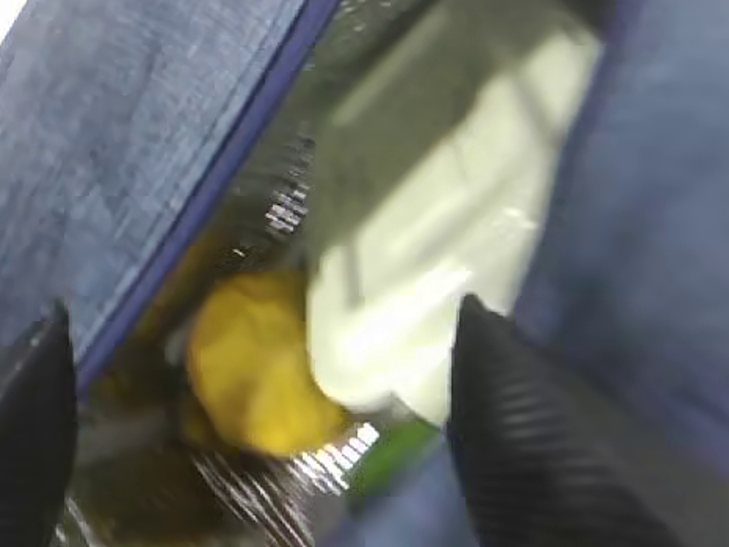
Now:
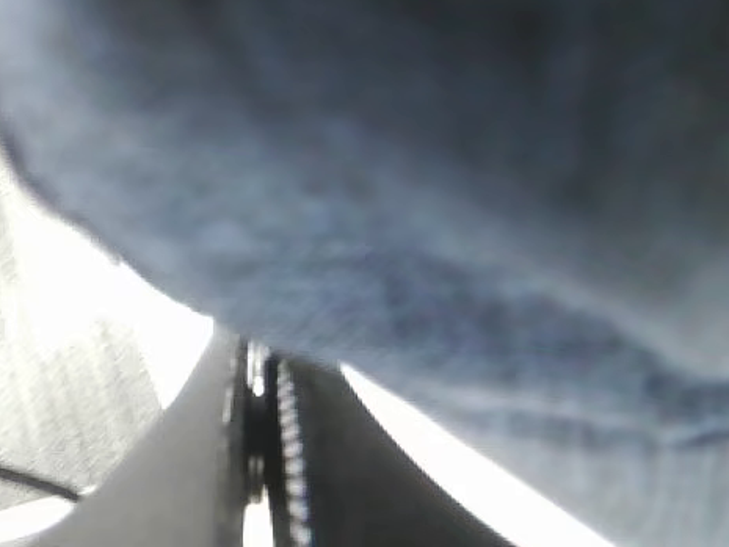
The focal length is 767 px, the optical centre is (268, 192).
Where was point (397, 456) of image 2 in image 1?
on the gripper
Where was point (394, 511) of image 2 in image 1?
on the gripper
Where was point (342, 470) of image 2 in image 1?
on the gripper
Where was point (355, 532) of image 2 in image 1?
on the gripper
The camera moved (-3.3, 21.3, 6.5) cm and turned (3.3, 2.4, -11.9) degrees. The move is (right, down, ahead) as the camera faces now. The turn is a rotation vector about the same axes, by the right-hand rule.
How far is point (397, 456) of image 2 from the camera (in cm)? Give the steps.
Same point in image 1: it moves with the camera, so can't triangulate
Depth by eye: about 7.8 cm
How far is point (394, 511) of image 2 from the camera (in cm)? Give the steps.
Same point in image 1: it moves with the camera, so can't triangulate
Depth by eye: about 6.8 cm
